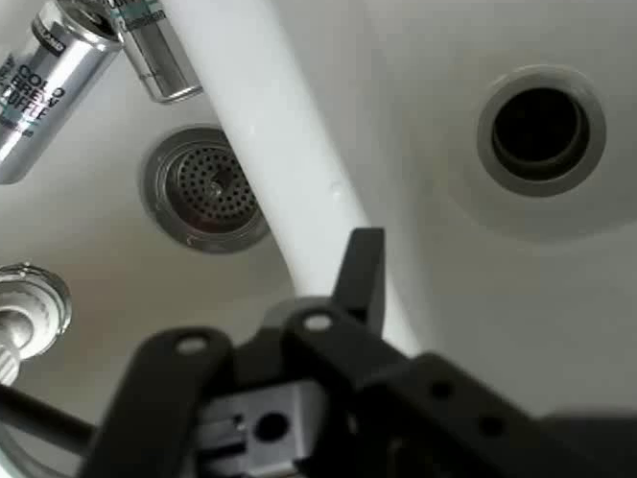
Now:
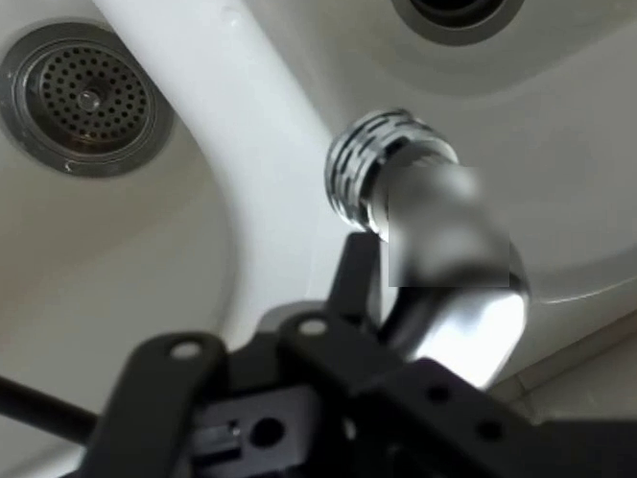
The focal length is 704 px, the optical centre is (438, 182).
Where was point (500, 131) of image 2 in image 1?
[549, 282]
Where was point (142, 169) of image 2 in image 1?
[241, 252]
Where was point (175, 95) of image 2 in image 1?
[282, 239]
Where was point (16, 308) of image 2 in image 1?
[115, 345]
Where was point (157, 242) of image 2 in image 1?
[239, 316]
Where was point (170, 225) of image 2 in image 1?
[252, 303]
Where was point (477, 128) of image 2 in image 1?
[530, 273]
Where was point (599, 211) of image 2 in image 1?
[613, 387]
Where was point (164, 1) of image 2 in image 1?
[290, 174]
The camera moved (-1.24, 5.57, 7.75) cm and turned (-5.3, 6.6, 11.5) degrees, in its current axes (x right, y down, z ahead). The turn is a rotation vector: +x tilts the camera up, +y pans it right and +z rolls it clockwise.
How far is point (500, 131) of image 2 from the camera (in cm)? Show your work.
Match in image 1: (549, 282)
Lens distortion: small
With the camera's turn undone = (549, 282) rotated by (5.3, -6.6, -11.5) degrees = (478, 200)
Disparity in y = 200 - 131 = 69 px
Pixels from centre = 200 - 182 = 18 px
Depth = (focal length * move down - pixels from centre * move ahead) / disparity = (704 * 5.57 - 18 * 7.75) / 69 = (3921.28 - 139.5) / 69 = 3781.78 / 69 = 54.8 cm
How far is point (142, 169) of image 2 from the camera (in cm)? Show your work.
Match in image 1: (241, 252)
Lens distortion: small
With the camera's turn undone = (241, 252) rotated by (5.3, -6.6, -11.5) degrees = (165, 236)
Disparity in y = 236 - 169 = 67 px
Pixels from centre = 236 - 182 = 54 px
Depth = (focal length * move down - pixels from centre * move ahead) / disparity = (704 * 5.57 - 54 * 7.75) / 67 = (3921.28 - 418.5) / 67 = 3502.78 / 67 = 52.3 cm
